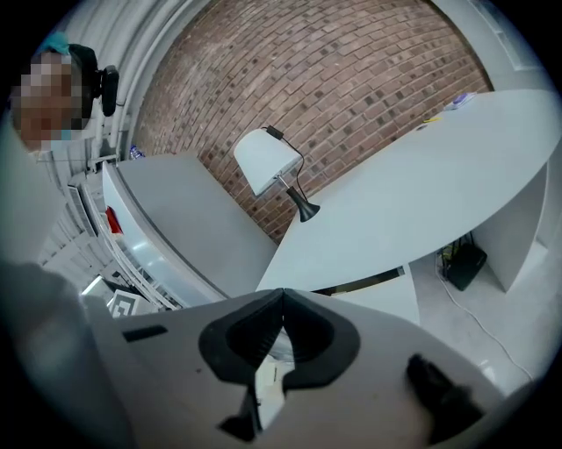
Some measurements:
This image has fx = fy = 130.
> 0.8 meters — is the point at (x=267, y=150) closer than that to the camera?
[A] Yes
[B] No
A
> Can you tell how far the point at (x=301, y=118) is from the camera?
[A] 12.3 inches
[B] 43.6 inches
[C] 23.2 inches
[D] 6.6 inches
C
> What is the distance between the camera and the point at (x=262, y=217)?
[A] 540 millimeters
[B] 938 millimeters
B
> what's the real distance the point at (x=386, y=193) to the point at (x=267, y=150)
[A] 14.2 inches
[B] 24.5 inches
A
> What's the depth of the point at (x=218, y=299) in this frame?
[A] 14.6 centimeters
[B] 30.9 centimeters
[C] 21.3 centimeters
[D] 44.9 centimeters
D
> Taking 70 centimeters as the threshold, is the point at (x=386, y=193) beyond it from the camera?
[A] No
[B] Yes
A
